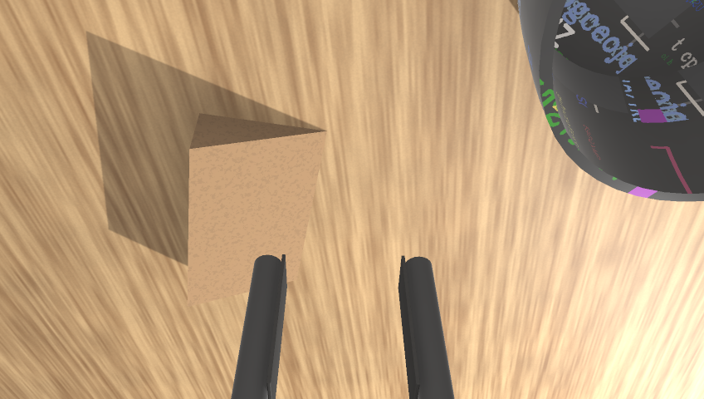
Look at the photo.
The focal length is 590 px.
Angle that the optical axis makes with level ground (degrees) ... 47
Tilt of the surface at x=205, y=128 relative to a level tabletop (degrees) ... 90
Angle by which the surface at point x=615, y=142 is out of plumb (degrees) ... 6
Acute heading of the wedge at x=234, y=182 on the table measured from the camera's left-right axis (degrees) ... 79
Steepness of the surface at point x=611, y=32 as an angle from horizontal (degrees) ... 0
